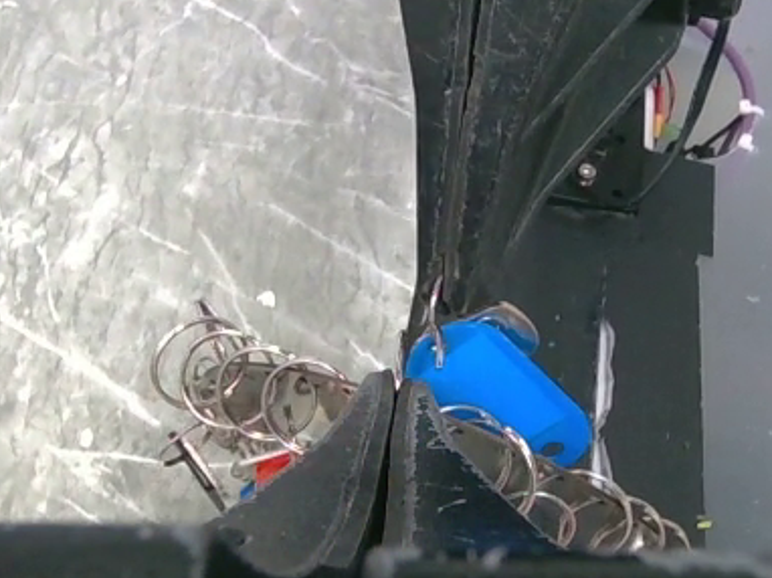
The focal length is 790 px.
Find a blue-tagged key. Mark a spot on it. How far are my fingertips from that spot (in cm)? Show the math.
Where the fingertips would meet: at (400, 396), depth ≈ 14.9 cm
Blue-tagged key: at (486, 372), depth ≈ 15.5 cm
Forward = object depth − fingertip depth = 15.5 − 14.9 = 0.6 cm
Right of the fingertips ≈ 1.7 cm
Down from the fingertips ≈ -0.4 cm
Distance = √(forward² + right² + down²) = √(0.6² + 1.7² + (-0.4)²) = 1.8 cm
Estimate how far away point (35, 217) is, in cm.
41.2
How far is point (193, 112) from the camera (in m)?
0.455
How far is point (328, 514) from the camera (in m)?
0.084
